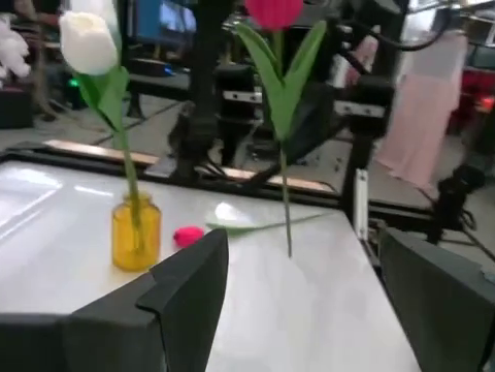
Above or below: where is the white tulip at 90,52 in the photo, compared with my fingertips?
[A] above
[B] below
[A] above
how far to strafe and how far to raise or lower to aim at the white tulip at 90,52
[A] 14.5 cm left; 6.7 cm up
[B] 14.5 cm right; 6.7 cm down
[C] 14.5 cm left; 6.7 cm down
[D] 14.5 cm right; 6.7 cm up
[A] 14.5 cm left; 6.7 cm up
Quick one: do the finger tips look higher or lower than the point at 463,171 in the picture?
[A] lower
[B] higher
[A] lower
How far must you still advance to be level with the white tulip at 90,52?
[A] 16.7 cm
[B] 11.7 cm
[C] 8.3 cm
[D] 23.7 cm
[A] 16.7 cm
